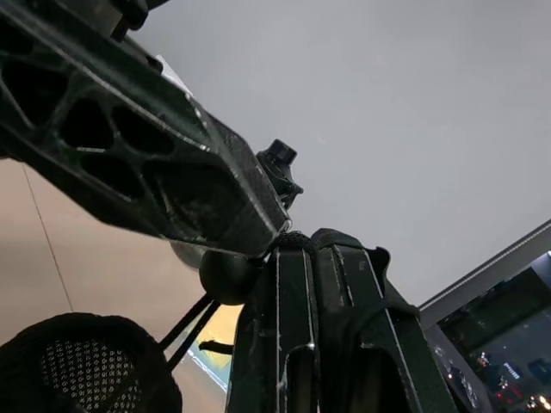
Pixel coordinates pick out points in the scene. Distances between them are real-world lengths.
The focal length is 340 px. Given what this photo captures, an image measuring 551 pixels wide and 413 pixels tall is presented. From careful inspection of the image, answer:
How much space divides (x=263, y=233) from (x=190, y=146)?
2.5 cm

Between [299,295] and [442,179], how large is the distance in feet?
2.20

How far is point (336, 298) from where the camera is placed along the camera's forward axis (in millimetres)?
66

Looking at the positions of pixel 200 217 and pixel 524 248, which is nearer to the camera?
pixel 200 217

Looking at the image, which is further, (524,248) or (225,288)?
(524,248)

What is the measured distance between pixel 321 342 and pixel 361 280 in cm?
1.5

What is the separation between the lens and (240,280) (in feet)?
0.24

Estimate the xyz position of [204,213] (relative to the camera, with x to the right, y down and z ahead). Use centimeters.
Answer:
(-1.4, 0.1, 6.9)

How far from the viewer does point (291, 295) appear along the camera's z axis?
6.5 cm

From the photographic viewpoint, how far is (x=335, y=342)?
0.198 ft

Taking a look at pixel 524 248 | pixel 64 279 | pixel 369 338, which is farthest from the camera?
pixel 524 248

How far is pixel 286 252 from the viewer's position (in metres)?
0.07

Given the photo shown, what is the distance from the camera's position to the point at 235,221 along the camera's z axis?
2.76 inches

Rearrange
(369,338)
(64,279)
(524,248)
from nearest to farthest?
(369,338) < (64,279) < (524,248)

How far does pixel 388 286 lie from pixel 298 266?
0.061 ft

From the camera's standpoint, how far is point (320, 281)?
2.71 inches

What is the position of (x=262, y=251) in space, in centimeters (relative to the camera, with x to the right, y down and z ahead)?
(-0.2, 1.0, 7.6)

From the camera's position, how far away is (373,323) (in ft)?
0.20

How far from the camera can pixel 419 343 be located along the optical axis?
0.198 feet

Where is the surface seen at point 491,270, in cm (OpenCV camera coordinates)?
(35.4, 10.1, 54.7)

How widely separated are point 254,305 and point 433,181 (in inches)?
26.59

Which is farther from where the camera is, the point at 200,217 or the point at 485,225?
the point at 485,225
